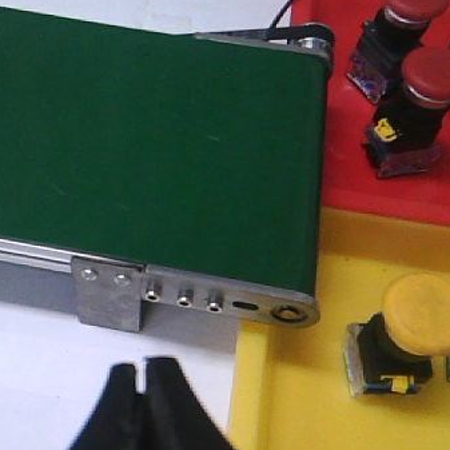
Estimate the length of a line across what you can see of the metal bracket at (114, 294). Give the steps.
Real span: about 3.2 cm
Opposite edges: (76, 290), (140, 298)
Span in the image = sqrt((140 - 76)^2 + (298 - 290)^2) = 64 px
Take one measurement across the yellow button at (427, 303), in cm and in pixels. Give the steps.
Real span: about 3.6 cm
Opposite edges: (427, 274), (427, 355)
Span in the image = 355 - 274 = 81 px
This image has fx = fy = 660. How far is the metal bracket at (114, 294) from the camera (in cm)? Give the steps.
Distance = focal length * real span / span in the image = 660 * 3.2 / 64 = 33.0 cm
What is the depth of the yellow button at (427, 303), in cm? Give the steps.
Distance = focal length * real span / span in the image = 660 * 3.6 / 81 = 29.3 cm
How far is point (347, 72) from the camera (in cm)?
45.2
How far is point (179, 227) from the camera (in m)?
0.307
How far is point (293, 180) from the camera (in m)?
0.322
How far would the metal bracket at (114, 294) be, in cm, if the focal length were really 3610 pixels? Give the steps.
Distance = focal length * real span / span in the image = 3610 * 3.2 / 64 = 180.5 cm
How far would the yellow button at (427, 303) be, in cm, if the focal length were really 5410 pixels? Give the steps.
Distance = focal length * real span / span in the image = 5410 * 3.6 / 81 = 240.4 cm
